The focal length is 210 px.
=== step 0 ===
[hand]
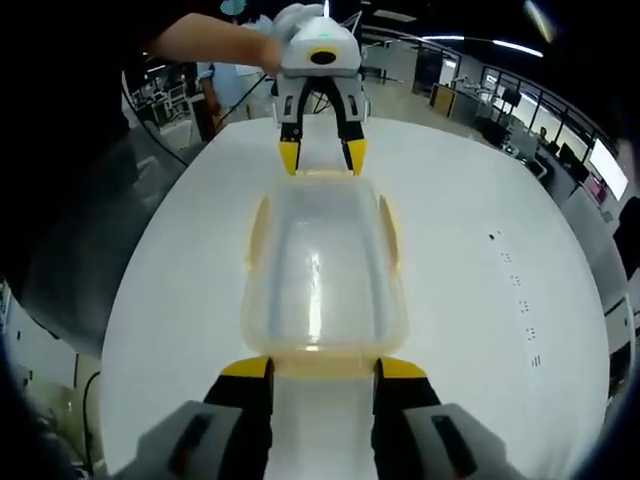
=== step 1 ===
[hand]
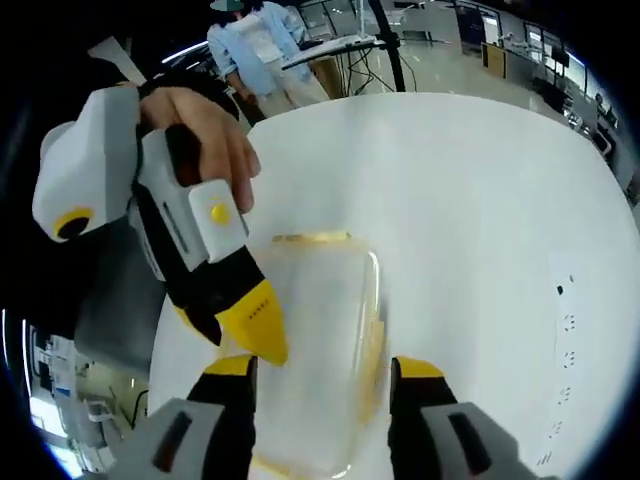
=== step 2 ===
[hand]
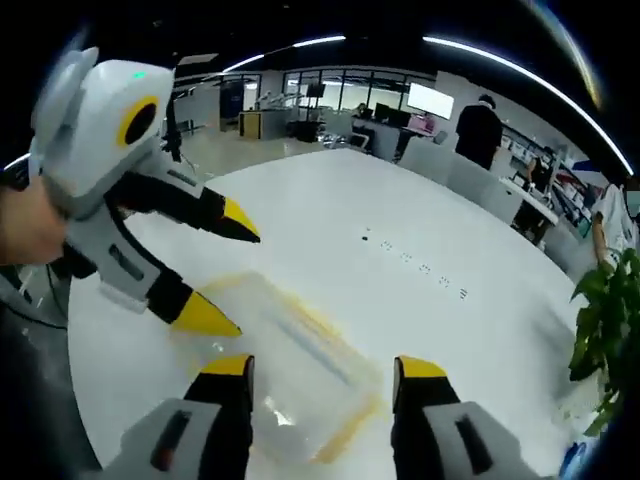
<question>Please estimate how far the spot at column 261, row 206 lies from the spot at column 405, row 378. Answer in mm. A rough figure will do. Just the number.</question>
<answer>442</answer>
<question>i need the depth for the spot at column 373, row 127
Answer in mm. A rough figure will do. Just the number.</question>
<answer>3597</answer>
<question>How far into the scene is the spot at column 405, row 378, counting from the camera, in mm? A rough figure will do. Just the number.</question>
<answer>81</answer>
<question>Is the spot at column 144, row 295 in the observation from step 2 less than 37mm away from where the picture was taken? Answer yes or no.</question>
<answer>no</answer>
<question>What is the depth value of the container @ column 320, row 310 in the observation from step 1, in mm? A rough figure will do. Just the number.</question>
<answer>210</answer>
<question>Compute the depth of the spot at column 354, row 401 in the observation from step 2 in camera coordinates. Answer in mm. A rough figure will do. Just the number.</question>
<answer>180</answer>
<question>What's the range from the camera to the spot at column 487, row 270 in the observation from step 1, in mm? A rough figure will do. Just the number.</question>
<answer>168</answer>
